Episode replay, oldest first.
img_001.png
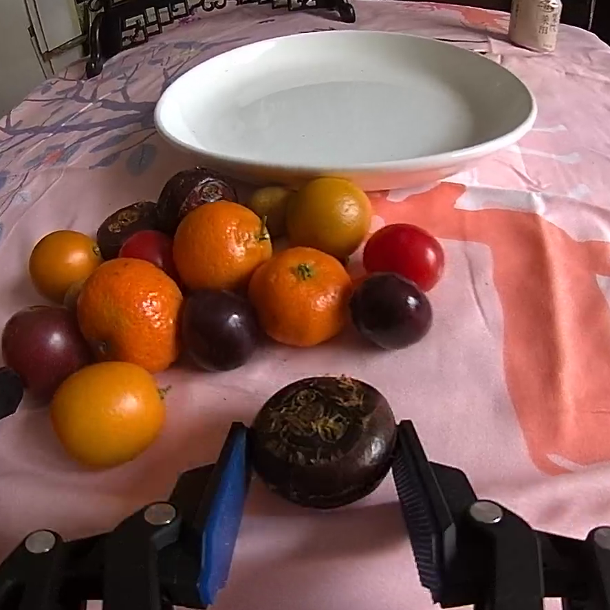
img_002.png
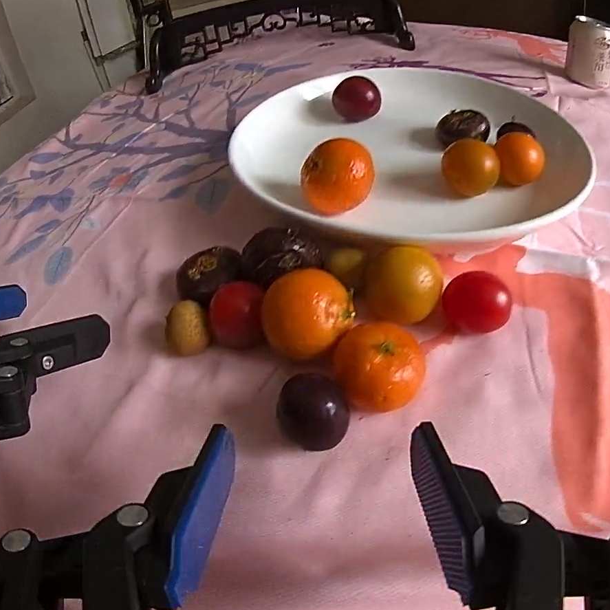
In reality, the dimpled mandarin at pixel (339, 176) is 4.3cm wide.
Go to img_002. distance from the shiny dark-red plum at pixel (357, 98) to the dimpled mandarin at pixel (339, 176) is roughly 13.4cm
